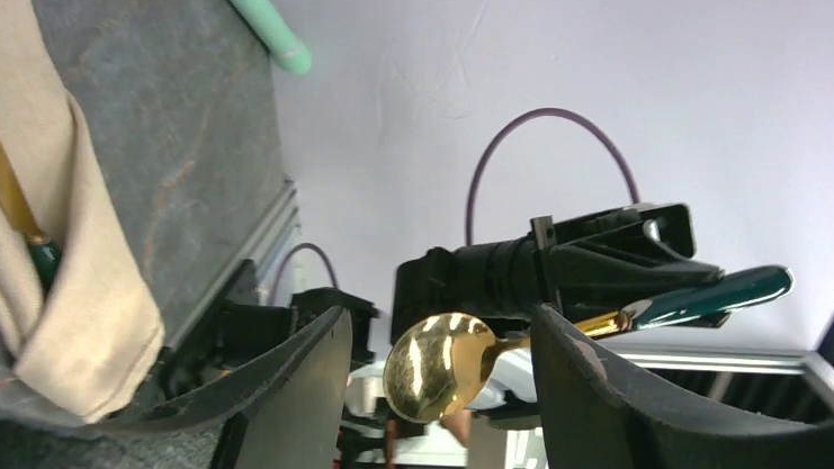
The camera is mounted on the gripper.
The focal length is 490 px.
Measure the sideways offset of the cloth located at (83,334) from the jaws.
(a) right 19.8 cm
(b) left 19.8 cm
(b) left 19.8 cm
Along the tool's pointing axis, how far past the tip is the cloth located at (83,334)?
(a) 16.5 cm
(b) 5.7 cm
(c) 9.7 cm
(b) 5.7 cm
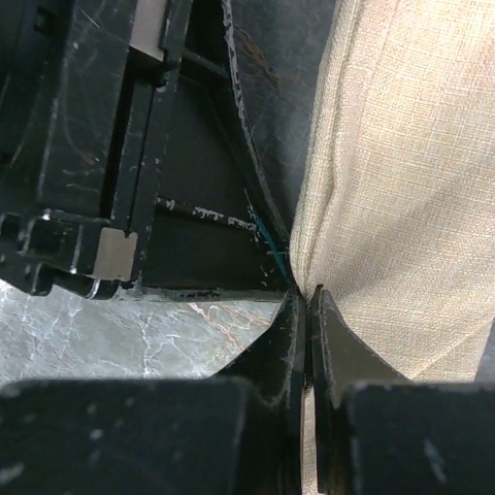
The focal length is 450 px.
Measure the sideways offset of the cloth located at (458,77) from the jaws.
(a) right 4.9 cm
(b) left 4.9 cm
(a) right 4.9 cm
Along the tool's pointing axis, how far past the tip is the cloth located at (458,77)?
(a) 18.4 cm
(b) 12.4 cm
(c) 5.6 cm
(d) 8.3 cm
(c) 5.6 cm
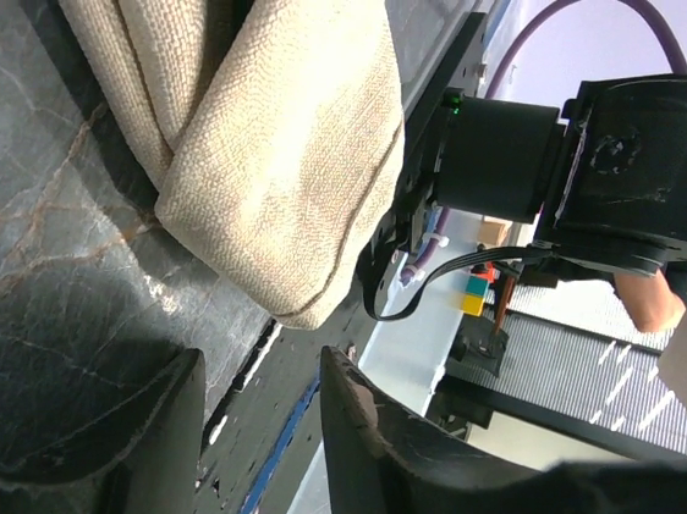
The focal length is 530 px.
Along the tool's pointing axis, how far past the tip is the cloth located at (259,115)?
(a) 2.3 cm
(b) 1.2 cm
(b) 1.2 cm
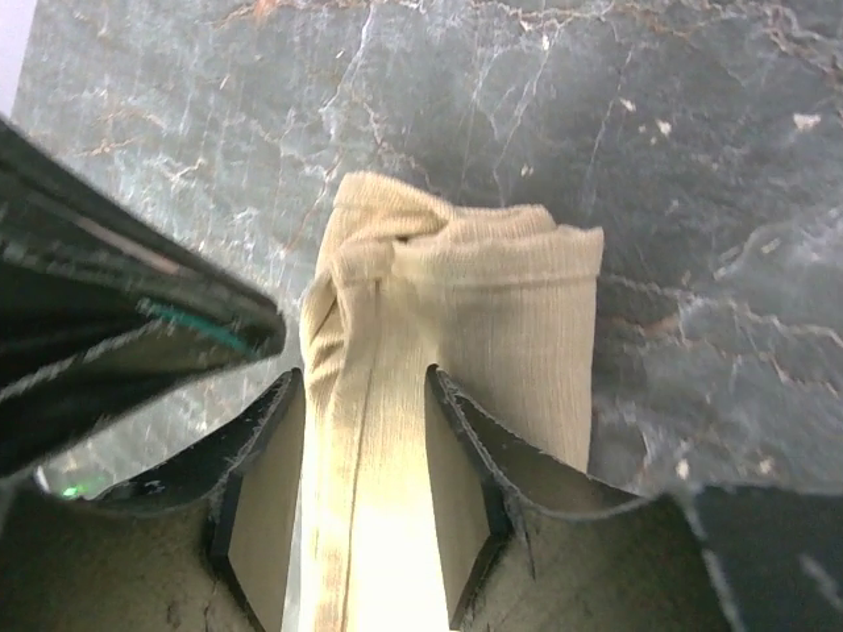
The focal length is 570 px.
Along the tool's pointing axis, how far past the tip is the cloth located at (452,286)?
1.1 cm
